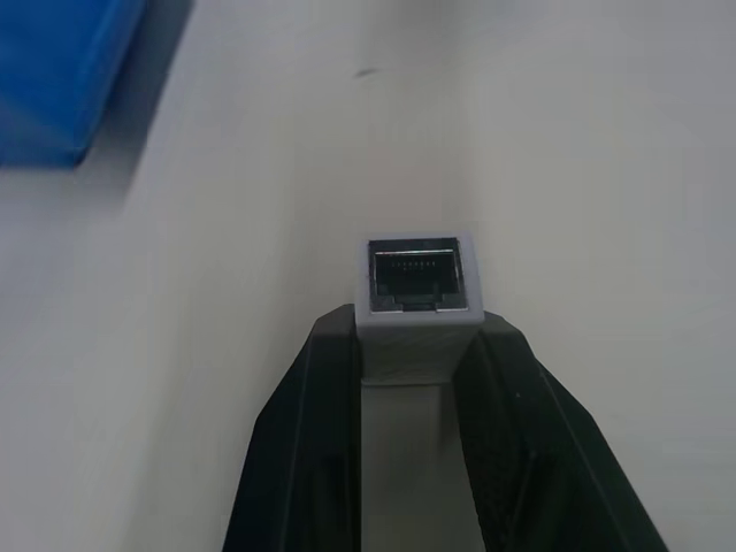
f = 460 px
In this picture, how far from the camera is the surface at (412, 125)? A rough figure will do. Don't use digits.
Thirteen centimetres
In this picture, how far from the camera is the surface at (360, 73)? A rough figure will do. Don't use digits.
Fourteen centimetres
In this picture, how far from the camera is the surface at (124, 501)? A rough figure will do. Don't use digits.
Nine centimetres
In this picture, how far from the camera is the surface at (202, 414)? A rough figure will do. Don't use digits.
Ten centimetres
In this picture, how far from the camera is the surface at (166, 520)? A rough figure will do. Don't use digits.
Nine centimetres
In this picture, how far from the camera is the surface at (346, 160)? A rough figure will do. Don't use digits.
Thirteen centimetres
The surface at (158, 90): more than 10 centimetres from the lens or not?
Yes
